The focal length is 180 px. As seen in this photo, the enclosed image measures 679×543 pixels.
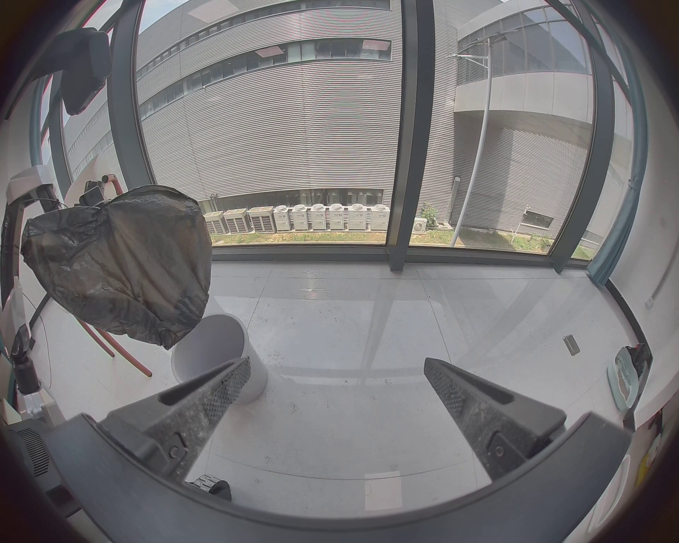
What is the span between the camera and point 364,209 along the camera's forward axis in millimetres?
979

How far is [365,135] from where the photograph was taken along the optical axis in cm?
74.8

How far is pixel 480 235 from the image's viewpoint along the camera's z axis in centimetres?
99.6

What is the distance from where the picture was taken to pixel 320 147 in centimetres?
80.0

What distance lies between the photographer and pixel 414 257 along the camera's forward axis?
100.4 centimetres

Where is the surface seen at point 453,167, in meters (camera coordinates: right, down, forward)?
(0.618, -0.563, 0.790)

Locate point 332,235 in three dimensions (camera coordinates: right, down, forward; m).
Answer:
(-0.030, -0.223, 1.072)

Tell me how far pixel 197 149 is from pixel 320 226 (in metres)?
0.884

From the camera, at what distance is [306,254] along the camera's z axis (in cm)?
102.4

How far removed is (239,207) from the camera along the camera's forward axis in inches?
39.14

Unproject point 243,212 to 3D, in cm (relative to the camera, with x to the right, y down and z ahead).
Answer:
(-56.7, -36.3, 100.2)

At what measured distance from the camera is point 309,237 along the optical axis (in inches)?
42.27

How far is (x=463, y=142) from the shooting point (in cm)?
70.0

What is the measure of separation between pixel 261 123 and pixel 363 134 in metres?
0.507
